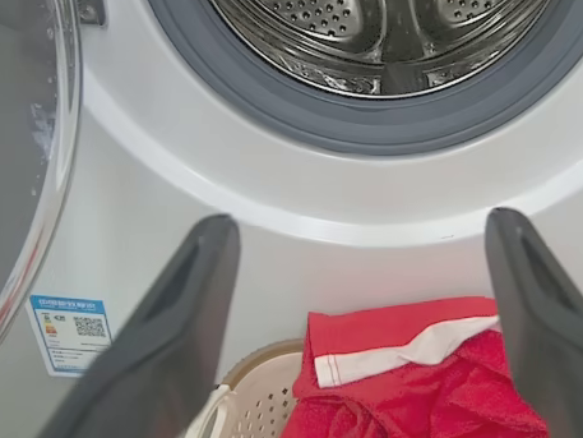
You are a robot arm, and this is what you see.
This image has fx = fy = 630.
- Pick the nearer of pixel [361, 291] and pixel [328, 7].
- Pixel [361, 291].
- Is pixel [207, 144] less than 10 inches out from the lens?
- Nope.
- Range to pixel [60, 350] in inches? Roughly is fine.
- About 26 inches.
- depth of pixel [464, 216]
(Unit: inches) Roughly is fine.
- About 20 inches.
